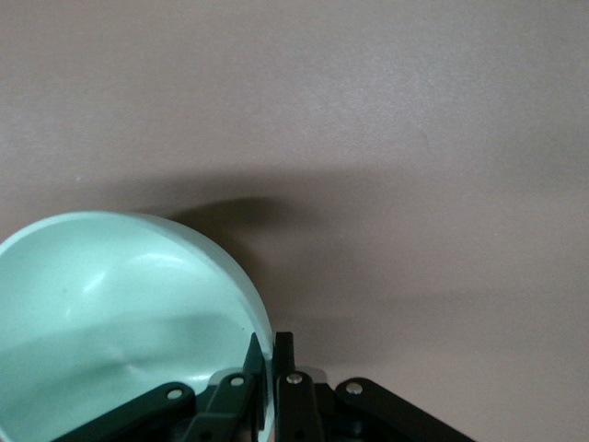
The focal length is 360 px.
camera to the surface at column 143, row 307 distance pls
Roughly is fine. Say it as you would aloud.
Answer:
one hundred eighty-one millimetres
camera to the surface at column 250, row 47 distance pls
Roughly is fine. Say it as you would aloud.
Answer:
one hundred sixty-three millimetres
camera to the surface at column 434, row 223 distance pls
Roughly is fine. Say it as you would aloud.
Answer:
one hundred seventy-four millimetres
